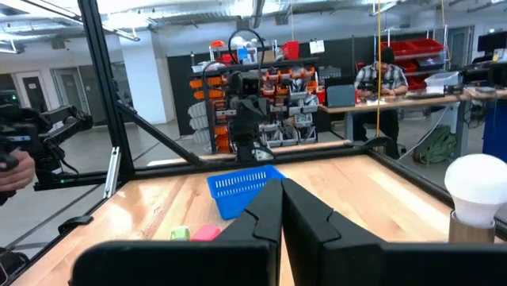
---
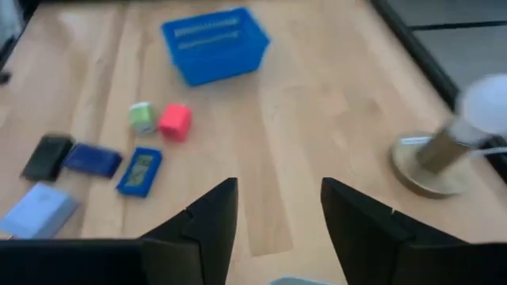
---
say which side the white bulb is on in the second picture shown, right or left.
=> Right.
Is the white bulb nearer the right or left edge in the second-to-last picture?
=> Right.
